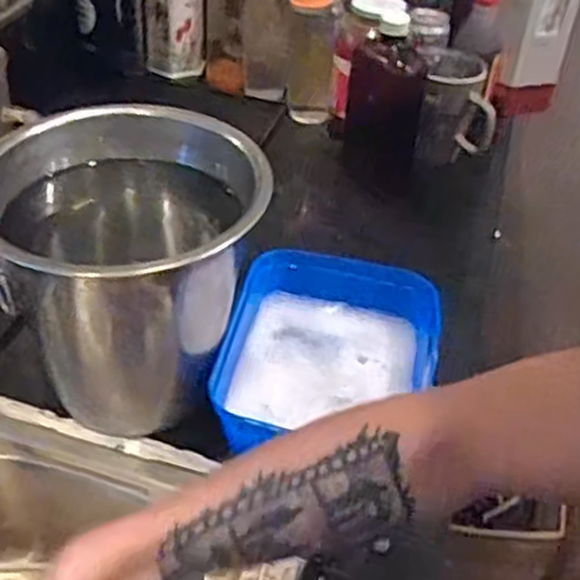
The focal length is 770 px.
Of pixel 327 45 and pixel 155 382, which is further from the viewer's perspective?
pixel 327 45

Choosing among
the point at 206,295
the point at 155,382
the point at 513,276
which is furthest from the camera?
the point at 513,276

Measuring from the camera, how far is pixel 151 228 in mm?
640

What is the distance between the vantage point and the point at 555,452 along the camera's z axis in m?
0.41

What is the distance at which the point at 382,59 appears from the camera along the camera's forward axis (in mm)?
858

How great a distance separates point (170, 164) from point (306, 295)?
0.600 ft

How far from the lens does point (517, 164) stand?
1.18 meters

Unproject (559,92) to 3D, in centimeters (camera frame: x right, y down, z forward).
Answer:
(39.1, -28.9, 114.4)

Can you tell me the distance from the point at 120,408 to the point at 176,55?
0.69 meters

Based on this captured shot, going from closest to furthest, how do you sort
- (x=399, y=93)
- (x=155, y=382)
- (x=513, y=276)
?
(x=155, y=382)
(x=399, y=93)
(x=513, y=276)

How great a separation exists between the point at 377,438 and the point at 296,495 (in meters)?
0.06

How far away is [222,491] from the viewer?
1.477ft

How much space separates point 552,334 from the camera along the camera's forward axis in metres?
1.39

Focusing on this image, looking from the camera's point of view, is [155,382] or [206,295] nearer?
[155,382]

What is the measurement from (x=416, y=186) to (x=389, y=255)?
14.8 cm

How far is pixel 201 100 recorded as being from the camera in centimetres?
118.0

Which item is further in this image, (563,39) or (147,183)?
(563,39)

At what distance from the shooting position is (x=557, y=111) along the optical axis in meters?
1.17

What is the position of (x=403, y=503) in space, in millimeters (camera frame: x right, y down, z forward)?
(63, 119, 446)

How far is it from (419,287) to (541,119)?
575mm

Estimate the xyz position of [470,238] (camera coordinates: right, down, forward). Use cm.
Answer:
(26.9, -7.8, 118.1)

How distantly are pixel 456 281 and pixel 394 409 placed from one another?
82.8 centimetres

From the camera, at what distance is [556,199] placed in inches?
49.60
